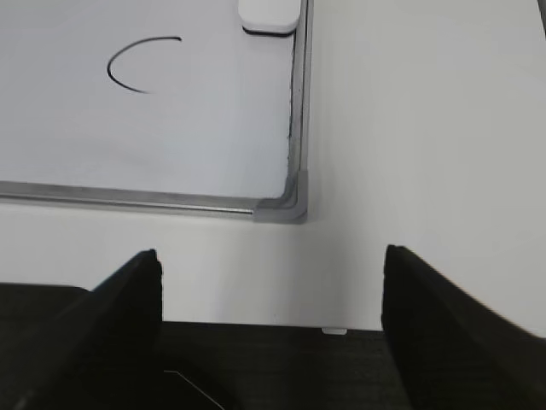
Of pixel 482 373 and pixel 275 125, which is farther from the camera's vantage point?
pixel 275 125

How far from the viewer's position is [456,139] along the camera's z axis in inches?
15.29

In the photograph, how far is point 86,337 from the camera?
0.248 feet

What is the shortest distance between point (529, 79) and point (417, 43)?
11.3 centimetres

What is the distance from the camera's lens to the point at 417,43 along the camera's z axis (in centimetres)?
43.0

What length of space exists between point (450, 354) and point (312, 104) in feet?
1.10

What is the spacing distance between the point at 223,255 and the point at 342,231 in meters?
0.10

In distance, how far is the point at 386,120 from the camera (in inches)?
15.57

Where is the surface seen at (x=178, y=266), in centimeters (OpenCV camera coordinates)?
(-7.8, 6.2, 33.9)

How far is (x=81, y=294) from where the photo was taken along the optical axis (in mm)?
330

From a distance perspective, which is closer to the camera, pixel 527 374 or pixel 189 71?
pixel 527 374

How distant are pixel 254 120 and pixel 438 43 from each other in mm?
209

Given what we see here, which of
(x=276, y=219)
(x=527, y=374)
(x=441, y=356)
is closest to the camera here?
(x=527, y=374)

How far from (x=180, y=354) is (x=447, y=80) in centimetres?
85.7

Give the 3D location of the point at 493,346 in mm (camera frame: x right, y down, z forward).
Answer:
(38, 27, 73)

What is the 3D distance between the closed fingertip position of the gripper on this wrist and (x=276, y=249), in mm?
226

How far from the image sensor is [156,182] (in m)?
0.36

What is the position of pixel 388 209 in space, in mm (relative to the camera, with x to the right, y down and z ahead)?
(98, 17, 362)

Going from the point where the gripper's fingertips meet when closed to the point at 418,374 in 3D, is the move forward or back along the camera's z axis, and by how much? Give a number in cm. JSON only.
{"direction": "back", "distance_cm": 2.3}

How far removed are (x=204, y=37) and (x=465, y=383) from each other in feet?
1.33

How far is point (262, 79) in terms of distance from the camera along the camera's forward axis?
40.2 centimetres

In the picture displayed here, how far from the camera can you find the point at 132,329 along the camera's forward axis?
0.318 feet

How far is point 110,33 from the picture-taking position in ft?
1.37

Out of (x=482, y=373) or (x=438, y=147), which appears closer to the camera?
(x=482, y=373)

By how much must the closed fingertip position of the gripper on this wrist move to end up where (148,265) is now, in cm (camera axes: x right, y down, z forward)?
(-3.1, -0.6, -1.5)

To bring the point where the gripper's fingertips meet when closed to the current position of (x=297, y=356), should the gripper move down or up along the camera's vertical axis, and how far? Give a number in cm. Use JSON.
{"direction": "down", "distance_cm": 37.1}

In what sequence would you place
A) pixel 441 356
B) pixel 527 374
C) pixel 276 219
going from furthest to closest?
pixel 276 219 → pixel 441 356 → pixel 527 374
